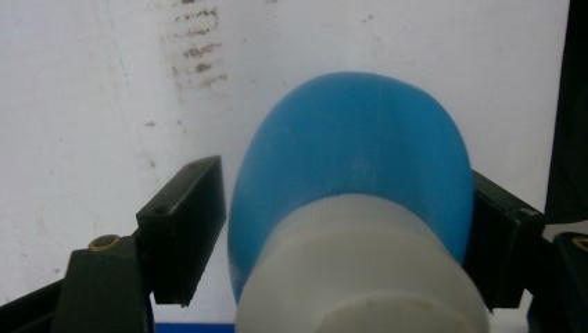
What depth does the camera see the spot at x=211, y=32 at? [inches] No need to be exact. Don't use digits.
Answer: eight inches
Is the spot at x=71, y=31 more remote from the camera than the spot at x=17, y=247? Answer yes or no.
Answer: no
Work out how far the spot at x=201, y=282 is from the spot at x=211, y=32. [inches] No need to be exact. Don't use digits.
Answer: eight inches
